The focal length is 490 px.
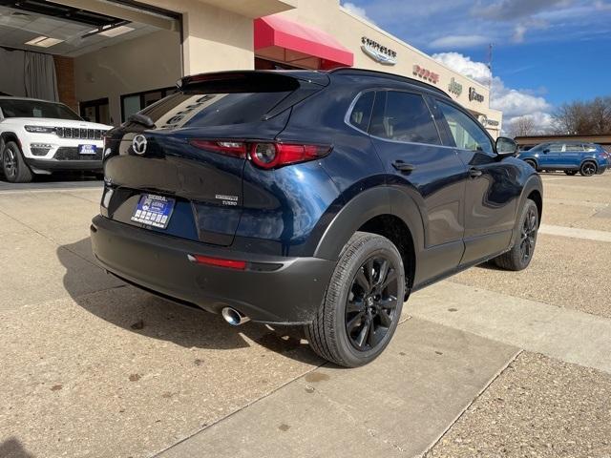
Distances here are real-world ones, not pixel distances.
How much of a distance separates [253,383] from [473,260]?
2199 millimetres

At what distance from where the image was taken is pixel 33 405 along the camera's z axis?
2371 millimetres

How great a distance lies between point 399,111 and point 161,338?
218 cm

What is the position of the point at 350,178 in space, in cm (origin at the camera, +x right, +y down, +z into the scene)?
(24, -27, 260)

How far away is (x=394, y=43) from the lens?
21.1 meters

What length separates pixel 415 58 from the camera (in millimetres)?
23328

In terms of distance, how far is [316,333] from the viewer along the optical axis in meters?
2.63

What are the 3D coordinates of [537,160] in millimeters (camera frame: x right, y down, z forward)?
(12241, -3609, 25797)

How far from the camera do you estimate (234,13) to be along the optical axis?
11.7 metres

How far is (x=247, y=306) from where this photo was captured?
2418mm

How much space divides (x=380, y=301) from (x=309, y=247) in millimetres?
764

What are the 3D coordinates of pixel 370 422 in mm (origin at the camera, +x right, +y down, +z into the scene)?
(314, 929, 2344)

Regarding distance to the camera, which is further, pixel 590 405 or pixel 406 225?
pixel 406 225

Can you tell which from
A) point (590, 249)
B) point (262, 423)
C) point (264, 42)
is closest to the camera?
point (262, 423)

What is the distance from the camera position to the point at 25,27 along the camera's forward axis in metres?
13.8

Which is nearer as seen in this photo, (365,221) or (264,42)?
(365,221)

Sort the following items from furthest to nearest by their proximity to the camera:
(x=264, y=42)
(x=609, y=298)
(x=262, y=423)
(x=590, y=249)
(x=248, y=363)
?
(x=264, y=42)
(x=590, y=249)
(x=609, y=298)
(x=248, y=363)
(x=262, y=423)

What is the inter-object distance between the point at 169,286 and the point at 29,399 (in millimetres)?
857

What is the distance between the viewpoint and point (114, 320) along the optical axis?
11.1 feet

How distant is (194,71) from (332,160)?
9.56m

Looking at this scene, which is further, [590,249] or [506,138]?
[590,249]

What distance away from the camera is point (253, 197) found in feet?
7.77

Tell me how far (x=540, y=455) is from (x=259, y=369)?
1.47 meters
